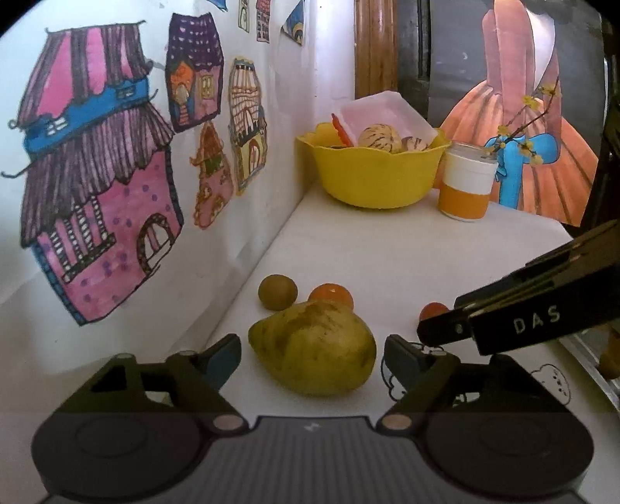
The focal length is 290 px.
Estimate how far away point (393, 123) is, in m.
0.36
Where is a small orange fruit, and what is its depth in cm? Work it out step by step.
Location: (332, 291)
Edge pixels: (313, 290), (352, 298)
Size in the image = √((352 − 313)² + (298 − 290)²) = 40 px
Actual size ≈ 2.9 cm
Depth = focal length × actual size / size in the image = 290 × 2.9 / 40 = 21.0 cm
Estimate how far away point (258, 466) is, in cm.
4.3
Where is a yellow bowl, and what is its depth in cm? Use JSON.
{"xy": [364, 177], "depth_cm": 33.3}
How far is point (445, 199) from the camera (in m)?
0.38
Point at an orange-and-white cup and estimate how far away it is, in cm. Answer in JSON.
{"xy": [470, 168], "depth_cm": 33.1}
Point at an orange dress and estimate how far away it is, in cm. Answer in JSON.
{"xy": [491, 99], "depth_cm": 53.0}
